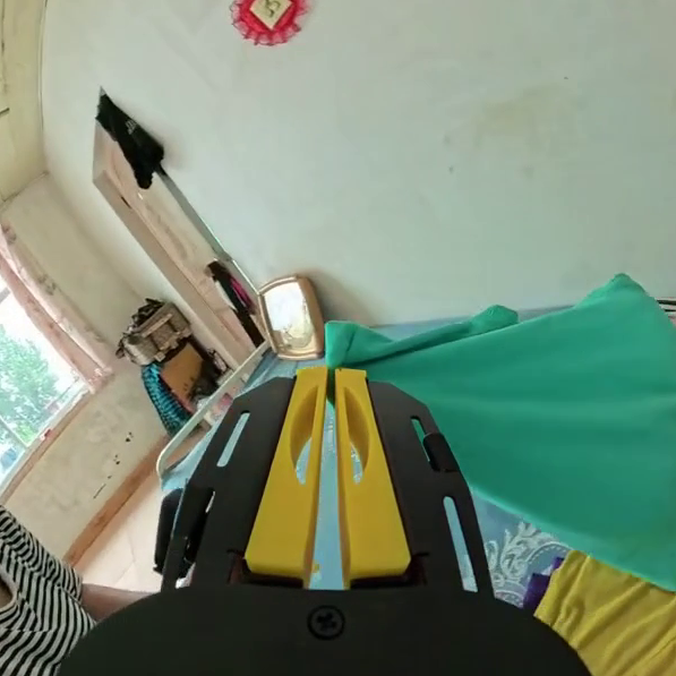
Operator: Compute the depth of pixel (516, 575) in camera coordinates. (in metres)
Robot: approximately 0.33 metres
Operator: Which has the larger distance to the camera, pixel (97, 300) or pixel (256, 122)?
Robot: pixel (97, 300)
Operator: What's the camera depth reading for pixel (164, 263), in metres?
Robot: approximately 2.19 metres
Operator: what is distance of pixel (576, 181) to the camera
(in metres)
Robot: approximately 0.54 metres
Operator: Need the camera-distance difference: pixel (129, 487) minus pixel (338, 297). (in metres)
Robot: approximately 1.41 metres
Operator: Could you tell me how far apart pixel (516, 575) and pixel (164, 263) really are, in metres?
Robot: approximately 2.61 metres
